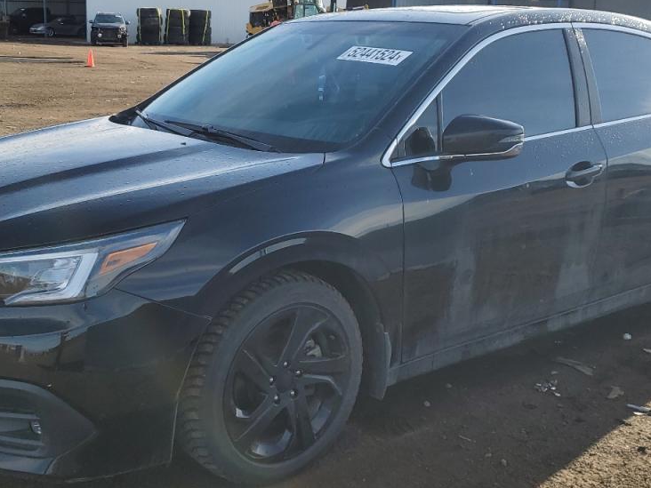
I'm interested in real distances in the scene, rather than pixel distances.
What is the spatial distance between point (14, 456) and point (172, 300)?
685 millimetres

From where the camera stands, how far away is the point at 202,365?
2876 mm

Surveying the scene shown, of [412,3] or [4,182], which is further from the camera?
[412,3]

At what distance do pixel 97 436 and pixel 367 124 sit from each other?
5.09 feet

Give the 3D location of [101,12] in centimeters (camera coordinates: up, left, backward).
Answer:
(1234, 1195, -4752)

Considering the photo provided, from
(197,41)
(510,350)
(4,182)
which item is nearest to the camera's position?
(4,182)

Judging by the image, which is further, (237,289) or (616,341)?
(616,341)

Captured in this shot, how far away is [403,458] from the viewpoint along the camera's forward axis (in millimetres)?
3502

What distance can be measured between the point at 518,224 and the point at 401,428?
3.24ft

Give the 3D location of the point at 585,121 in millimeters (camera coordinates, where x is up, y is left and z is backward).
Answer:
(561, -1188, -4170)

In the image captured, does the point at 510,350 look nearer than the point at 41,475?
No

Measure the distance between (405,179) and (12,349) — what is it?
157 cm

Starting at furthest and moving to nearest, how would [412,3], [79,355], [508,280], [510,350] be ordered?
[412,3], [510,350], [508,280], [79,355]

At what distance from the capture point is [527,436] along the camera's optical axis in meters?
3.74

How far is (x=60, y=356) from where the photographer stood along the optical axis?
8.64 ft

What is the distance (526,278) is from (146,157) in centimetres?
170

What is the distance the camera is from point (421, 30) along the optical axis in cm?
395

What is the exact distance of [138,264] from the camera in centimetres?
275

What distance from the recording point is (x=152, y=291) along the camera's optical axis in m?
2.74

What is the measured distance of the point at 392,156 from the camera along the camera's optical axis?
3.40 metres

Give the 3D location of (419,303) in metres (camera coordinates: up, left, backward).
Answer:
(-0.23, -0.36, -3.48)

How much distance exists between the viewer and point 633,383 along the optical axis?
4351 millimetres

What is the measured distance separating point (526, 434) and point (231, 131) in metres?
1.76
